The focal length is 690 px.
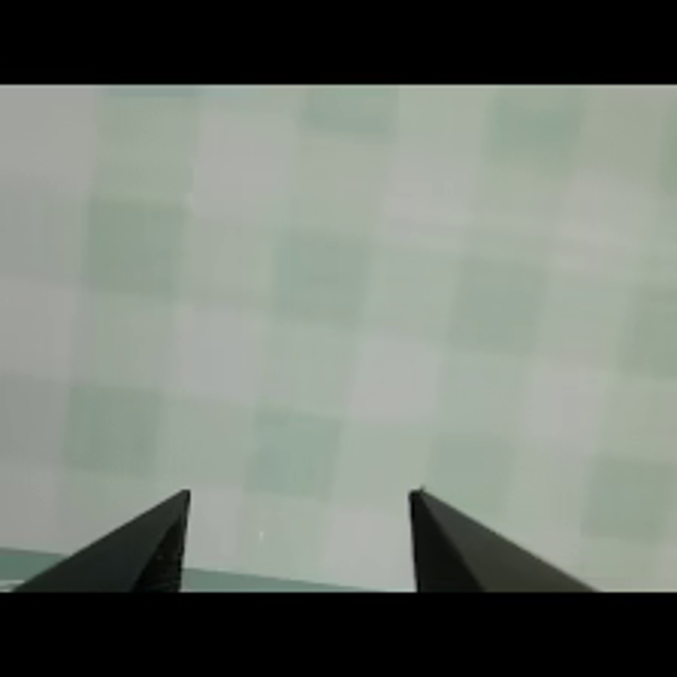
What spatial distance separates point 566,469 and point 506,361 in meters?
0.061

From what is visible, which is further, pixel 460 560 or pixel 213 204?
pixel 213 204

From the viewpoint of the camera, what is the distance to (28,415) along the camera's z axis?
303 millimetres

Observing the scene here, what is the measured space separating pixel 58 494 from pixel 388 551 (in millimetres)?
152

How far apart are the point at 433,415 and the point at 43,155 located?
0.202 metres

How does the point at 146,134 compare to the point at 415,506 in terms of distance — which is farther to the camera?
the point at 146,134

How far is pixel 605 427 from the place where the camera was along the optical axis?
1.064 ft

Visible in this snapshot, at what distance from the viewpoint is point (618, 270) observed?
1.032 ft

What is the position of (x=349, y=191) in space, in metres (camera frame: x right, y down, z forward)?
(0.024, -0.080, 0.301)

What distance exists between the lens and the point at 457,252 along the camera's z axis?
1.009 ft

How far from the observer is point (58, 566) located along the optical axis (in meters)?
0.141

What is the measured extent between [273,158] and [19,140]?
10.5 centimetres

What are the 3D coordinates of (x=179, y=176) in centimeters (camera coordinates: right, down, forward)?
(-4.8, -8.5, 29.4)

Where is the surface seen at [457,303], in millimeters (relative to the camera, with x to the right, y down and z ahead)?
(73, -32, 310)

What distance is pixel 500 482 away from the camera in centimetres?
32.3

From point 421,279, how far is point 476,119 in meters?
0.072

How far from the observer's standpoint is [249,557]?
0.318 meters

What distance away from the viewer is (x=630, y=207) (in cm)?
31.1

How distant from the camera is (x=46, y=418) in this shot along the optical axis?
0.304m

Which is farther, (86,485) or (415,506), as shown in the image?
(86,485)

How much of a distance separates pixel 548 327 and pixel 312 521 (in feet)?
0.456
